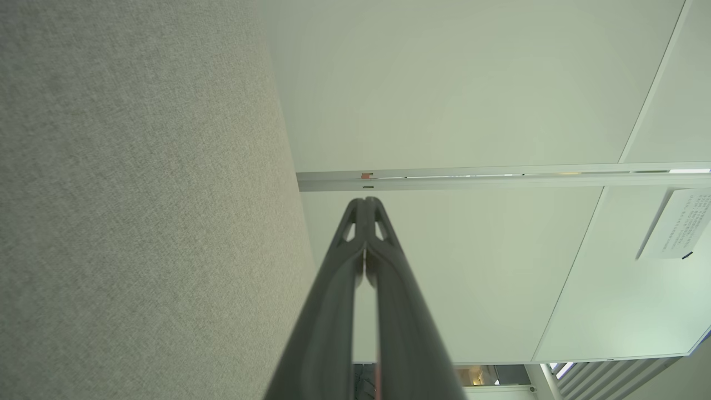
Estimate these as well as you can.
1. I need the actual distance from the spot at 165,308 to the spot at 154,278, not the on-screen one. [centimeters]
Roughly 2.6 centimeters.
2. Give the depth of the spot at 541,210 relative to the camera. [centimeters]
Roughly 84.3 centimeters.
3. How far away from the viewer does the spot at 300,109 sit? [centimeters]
Roughly 73.9 centimeters.
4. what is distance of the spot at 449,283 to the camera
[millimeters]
Roughly 1042 millimeters.
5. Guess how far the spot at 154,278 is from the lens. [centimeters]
Roughly 18.1 centimeters.
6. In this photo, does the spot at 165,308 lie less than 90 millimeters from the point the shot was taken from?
No.
